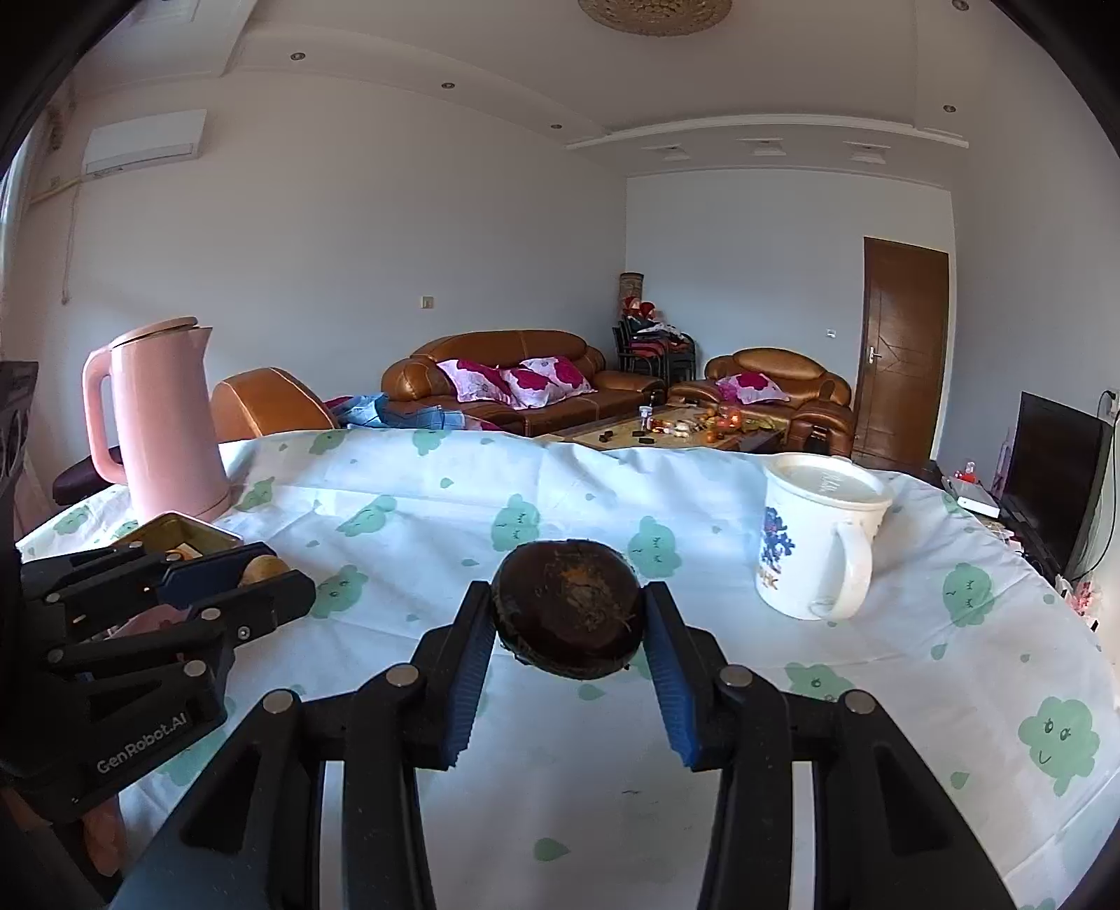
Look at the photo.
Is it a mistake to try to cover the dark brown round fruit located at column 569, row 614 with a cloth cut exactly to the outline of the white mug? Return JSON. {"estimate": "no"}
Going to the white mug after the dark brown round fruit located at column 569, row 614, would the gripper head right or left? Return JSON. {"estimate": "right"}
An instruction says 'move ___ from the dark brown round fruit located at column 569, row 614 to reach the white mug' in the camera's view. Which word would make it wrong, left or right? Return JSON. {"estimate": "left"}
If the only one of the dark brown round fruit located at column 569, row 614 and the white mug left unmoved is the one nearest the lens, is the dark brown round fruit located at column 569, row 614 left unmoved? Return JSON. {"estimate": "yes"}
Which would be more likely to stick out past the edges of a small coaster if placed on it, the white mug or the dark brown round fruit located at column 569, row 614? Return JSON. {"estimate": "the white mug"}
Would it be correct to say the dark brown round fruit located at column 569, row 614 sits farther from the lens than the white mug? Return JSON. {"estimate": "no"}
